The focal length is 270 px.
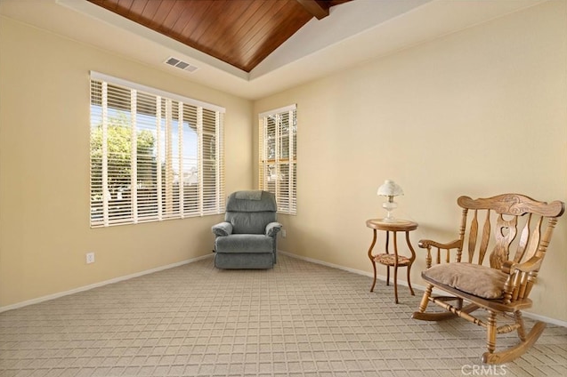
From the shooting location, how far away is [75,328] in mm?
2171

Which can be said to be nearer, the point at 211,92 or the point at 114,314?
the point at 114,314

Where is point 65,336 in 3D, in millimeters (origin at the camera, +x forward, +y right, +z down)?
(2058, -1684, 1144)

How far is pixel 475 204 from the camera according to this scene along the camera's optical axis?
2431 millimetres

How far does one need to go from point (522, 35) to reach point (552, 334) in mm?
2498

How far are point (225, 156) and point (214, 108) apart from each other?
78cm

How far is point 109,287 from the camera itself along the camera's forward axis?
3026 millimetres

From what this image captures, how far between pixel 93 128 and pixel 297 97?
2.73m

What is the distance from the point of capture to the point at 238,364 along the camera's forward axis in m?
1.75

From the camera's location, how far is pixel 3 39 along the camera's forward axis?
7.99ft

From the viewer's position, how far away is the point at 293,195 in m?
4.32

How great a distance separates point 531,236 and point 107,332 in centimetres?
349

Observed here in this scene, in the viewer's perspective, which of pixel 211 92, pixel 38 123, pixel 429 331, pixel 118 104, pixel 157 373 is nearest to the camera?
pixel 157 373

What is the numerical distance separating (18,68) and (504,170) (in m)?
4.62

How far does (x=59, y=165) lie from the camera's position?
9.08 feet

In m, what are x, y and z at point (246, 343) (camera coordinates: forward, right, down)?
(1.98, -0.28, 1.15)

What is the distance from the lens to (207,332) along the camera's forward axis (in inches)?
83.8

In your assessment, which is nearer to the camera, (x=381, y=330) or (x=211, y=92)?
(x=381, y=330)

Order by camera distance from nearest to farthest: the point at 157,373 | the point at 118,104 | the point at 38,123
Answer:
the point at 157,373, the point at 38,123, the point at 118,104

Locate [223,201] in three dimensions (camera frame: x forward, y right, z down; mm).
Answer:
(4463, -998, 215)

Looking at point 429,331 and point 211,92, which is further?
point 211,92

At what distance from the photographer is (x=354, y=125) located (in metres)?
3.52

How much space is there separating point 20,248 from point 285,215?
3169 millimetres
